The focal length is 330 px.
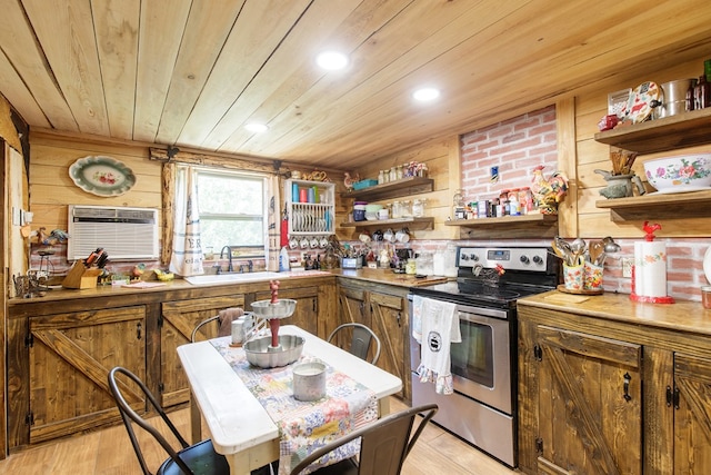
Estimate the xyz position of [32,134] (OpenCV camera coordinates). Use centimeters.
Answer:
(-256, -82, 265)

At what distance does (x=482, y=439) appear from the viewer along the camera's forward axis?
6.74ft

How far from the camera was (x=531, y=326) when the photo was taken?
5.98 feet

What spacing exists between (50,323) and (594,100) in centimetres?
383

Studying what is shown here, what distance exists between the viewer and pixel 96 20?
1.36 meters

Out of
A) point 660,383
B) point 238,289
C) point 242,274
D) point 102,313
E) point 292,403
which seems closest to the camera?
point 292,403

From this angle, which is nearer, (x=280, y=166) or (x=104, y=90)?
(x=104, y=90)

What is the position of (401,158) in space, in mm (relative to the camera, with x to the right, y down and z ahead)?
(490, -838, 3555)

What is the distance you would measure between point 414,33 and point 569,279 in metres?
1.63

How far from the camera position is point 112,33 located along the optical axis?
1451 millimetres

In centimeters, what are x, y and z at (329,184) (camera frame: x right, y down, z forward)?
(-32, -65, 406)

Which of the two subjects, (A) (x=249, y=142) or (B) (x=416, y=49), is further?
(A) (x=249, y=142)

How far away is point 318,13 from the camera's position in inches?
53.2

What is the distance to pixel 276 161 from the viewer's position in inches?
148

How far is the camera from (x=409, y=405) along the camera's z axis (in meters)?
2.66

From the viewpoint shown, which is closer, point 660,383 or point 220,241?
point 660,383

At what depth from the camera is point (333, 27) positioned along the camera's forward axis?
144 centimetres

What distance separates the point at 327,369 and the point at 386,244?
2493 mm

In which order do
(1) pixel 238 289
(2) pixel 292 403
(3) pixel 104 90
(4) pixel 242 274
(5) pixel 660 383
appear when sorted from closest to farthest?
1. (2) pixel 292 403
2. (5) pixel 660 383
3. (3) pixel 104 90
4. (1) pixel 238 289
5. (4) pixel 242 274

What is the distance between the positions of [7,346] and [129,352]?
0.67 m

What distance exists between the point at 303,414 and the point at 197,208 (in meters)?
2.77

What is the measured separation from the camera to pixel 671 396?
1363 mm

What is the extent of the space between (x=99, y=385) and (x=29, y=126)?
205 centimetres
